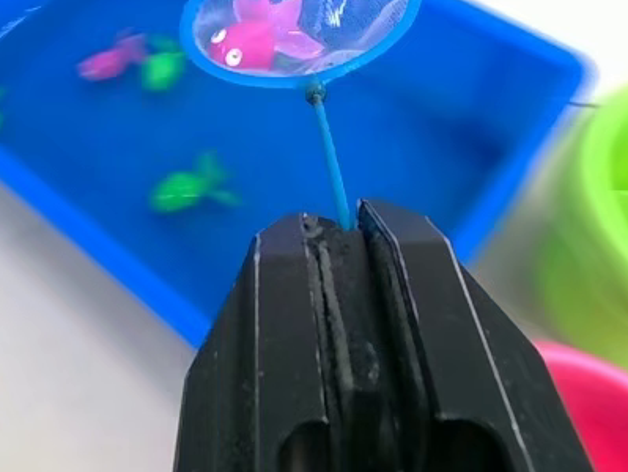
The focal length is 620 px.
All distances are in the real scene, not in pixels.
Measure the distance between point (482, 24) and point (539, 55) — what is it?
1.04 inches

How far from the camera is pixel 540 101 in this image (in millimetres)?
259

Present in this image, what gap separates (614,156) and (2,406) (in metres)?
0.26

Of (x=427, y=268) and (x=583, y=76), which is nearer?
(x=427, y=268)

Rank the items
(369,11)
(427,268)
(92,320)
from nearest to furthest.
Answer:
(427,268)
(369,11)
(92,320)

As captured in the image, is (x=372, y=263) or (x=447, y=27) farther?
(x=447, y=27)

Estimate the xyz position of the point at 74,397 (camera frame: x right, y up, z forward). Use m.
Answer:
(-0.096, -0.065, 0.248)

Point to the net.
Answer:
(299,7)

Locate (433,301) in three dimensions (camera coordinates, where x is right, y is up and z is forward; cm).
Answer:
(1.2, -0.7, 6.5)

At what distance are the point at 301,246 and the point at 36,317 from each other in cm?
22.5

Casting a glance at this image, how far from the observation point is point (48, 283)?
268 mm

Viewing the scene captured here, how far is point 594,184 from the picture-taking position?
198mm

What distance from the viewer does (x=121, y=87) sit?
307 mm

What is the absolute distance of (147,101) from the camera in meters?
0.30

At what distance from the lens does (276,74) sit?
0.19 metres

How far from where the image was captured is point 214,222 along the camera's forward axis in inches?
10.72

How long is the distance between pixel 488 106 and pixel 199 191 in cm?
13.4

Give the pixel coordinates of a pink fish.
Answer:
[254, 32]

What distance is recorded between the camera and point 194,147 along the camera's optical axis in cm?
28.8
